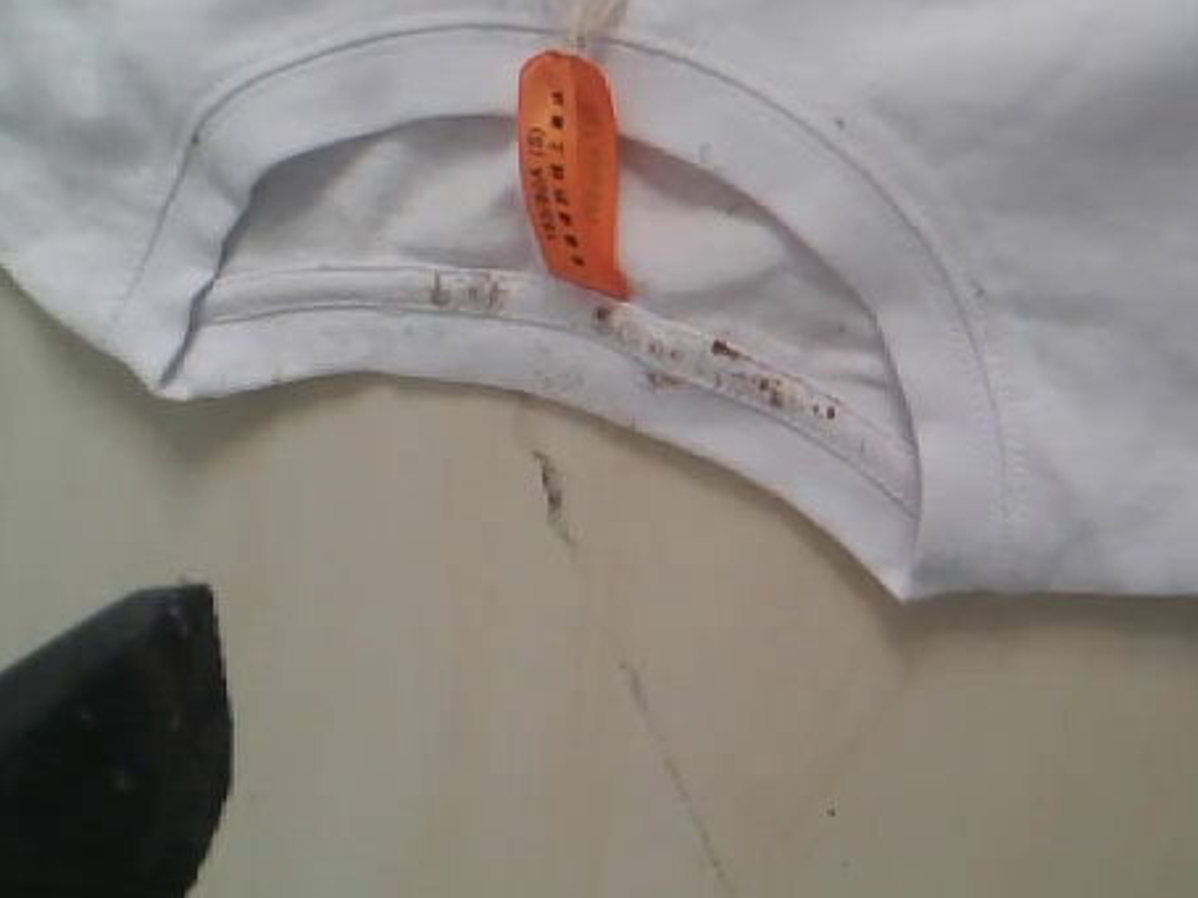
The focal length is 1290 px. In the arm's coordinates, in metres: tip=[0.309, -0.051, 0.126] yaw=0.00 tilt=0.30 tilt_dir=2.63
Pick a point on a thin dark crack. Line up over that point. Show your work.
Thin dark crack: at (670, 762)
Going straight down, the gripper lands at: (924, 352)
Gap right in the picture ≈ -0.053 m
Gap up in the picture ≈ -0.096 m
Picture right, in the arm's axes = (cos(yaw), sin(yaw)) = (cos(0.00), sin(0.00)) = (1.000, 0.000)
Picture up, in the arm's axes = (-sin(yaw), cos(yaw)) = (0.000, 1.000)
Move = gap right · picture right + gap up · picture up = -0.053 · (1.000, 0.000) + (-0.096) · (0.000, 1.000) = (-0.053, -0.096) m
Target = tip + move = (0.309, -0.051) + (-0.053, -0.096) = (0.256, -0.147) m
Length of the move = √((-0.053)² + (-0.096)²) = 0.110 m
Lined up before the move (within 0.02 m)? 0.110 ≥ 0.02, so no
